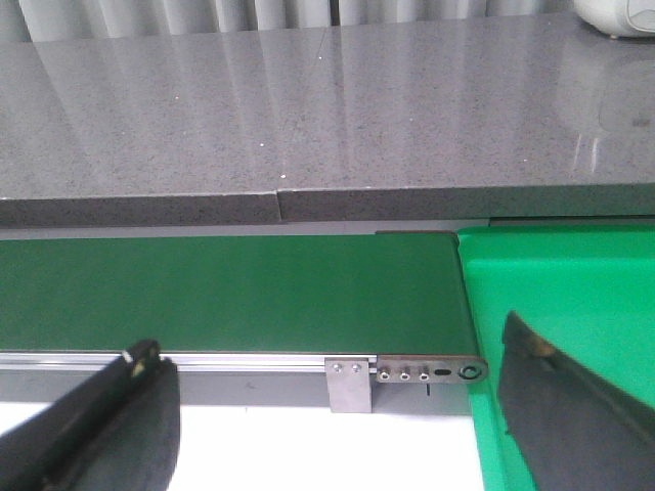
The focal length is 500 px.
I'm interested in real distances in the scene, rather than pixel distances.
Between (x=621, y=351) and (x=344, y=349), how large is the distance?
0.827ft

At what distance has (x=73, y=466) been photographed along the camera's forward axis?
76 millimetres

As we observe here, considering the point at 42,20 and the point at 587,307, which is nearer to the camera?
the point at 587,307

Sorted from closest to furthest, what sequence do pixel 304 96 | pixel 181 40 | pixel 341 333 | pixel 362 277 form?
1. pixel 341 333
2. pixel 362 277
3. pixel 304 96
4. pixel 181 40

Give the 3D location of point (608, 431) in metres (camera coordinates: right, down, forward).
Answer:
(0.042, 0.029, 0.075)

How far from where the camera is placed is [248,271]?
1.525ft

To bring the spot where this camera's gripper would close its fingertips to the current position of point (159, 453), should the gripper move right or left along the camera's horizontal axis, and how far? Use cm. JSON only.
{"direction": "left", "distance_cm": 3.8}

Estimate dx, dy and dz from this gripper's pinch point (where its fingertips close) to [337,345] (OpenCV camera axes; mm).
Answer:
(7, 54, 272)

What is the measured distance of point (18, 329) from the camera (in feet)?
1.41

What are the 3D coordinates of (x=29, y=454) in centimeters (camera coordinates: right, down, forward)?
(-4.1, 3.1, 7.1)

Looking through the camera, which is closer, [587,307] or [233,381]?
[233,381]

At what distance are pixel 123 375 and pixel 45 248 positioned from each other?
488mm

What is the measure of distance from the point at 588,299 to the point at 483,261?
107 mm

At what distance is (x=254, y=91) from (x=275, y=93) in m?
0.04

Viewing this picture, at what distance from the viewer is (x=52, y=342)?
16.33 inches

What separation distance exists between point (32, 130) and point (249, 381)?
0.51 m

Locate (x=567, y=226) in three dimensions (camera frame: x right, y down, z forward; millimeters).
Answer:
(257, -8, 537)

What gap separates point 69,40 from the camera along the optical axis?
110.0 cm

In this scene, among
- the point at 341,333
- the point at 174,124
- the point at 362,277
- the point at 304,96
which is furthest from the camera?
the point at 304,96

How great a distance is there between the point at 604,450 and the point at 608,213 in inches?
19.74

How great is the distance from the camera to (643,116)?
0.60 meters

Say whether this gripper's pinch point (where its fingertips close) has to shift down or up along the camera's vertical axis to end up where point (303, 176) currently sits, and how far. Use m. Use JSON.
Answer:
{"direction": "up", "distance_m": 0.095}

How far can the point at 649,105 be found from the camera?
0.63 m

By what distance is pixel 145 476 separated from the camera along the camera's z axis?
0.330ft

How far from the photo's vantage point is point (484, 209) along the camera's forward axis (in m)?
0.52

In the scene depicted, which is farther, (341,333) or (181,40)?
(181,40)

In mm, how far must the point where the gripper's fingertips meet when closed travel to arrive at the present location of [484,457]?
287
